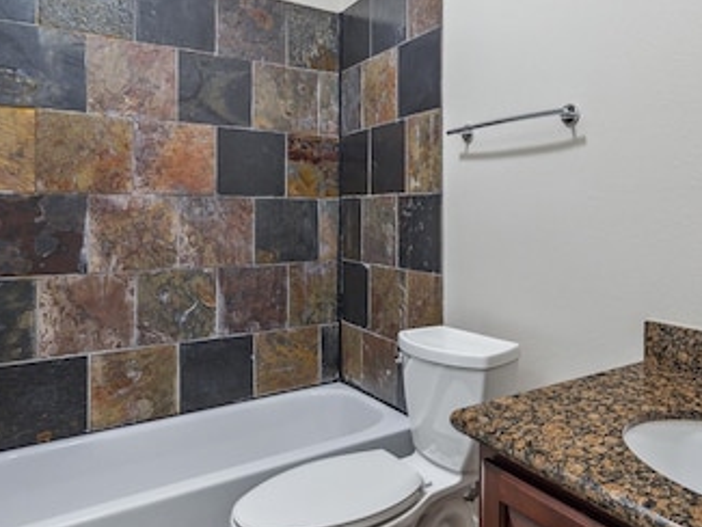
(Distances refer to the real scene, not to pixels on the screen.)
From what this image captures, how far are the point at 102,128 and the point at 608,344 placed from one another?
198 centimetres

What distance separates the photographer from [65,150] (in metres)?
2.23

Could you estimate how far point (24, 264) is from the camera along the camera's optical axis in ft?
7.24

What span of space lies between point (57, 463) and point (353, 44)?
205cm

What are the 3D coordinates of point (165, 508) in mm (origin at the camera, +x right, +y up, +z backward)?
(-523, -728, -1769)

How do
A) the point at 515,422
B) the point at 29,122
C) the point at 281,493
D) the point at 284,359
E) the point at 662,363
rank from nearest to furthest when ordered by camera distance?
the point at 515,422 < the point at 662,363 < the point at 281,493 < the point at 29,122 < the point at 284,359

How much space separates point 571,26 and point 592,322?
0.80 meters

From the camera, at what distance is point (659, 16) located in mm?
1143

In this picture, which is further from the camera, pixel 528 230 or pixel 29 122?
pixel 29 122

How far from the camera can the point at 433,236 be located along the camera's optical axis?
6.60ft

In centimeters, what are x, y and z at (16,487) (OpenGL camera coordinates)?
(-111, -77, -215)

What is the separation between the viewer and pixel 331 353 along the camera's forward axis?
2711 mm

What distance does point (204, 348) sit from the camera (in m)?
2.46

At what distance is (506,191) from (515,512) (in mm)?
1058

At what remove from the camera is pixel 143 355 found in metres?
2.37

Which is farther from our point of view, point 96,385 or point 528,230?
point 96,385

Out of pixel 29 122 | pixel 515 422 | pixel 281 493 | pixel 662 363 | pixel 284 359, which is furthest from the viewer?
pixel 284 359

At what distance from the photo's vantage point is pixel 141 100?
2.32 m

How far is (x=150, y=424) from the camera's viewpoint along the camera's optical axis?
7.71 feet

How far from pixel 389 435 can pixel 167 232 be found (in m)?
1.21

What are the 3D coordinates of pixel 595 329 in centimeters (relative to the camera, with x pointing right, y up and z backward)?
(65, -17, -135)

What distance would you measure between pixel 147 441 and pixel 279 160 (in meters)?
1.27

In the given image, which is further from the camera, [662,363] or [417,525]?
[417,525]
